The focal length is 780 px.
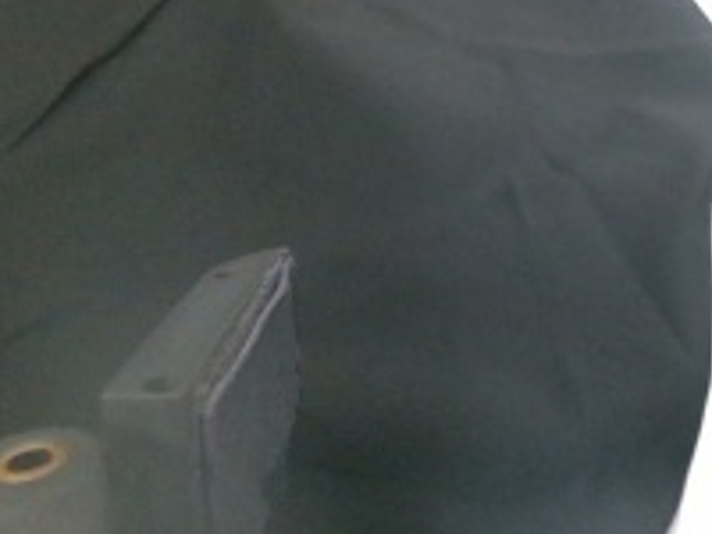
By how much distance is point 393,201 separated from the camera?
16.1 centimetres

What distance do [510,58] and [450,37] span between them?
16 millimetres

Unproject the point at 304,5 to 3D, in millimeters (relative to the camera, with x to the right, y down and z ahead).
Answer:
(-12, -63, 189)

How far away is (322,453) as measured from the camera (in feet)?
0.42

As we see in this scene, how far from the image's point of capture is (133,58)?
0.619 ft

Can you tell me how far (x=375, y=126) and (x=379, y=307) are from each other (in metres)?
0.05

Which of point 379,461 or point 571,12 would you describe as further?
point 571,12

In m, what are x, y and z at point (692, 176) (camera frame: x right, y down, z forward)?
(0.069, -0.019, 0.152)

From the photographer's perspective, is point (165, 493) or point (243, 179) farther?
point (243, 179)

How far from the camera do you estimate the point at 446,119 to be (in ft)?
0.56

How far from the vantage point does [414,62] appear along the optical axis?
179 mm

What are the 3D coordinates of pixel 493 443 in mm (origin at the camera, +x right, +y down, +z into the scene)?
(21, 27, 119)

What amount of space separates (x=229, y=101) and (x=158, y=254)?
1.58 inches

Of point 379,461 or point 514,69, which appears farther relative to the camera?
point 514,69

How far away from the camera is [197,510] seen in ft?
0.21

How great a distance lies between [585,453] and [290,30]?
0.12 metres

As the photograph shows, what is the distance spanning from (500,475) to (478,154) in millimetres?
74

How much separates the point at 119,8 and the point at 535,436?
14.4 centimetres

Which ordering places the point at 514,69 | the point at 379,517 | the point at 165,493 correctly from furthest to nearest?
the point at 514,69, the point at 379,517, the point at 165,493

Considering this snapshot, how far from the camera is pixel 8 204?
17.4 cm

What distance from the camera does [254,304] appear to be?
85 millimetres

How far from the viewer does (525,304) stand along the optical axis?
5.44 inches

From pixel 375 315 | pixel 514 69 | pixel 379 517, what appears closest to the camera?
pixel 379 517
